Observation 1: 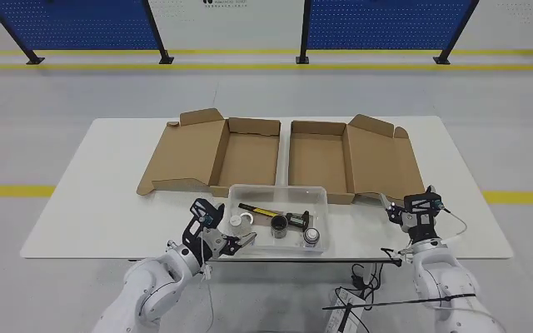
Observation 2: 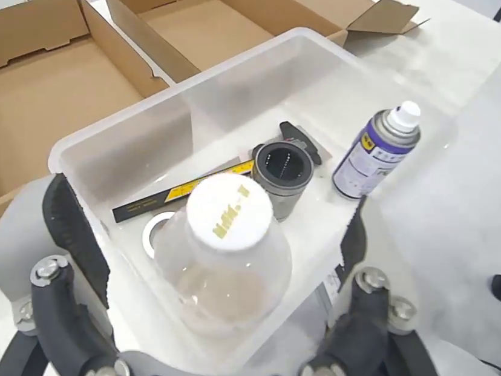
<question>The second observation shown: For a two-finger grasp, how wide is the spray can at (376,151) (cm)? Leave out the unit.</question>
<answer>4</answer>
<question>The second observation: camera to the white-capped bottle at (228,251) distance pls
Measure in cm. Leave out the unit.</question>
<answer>9</answer>
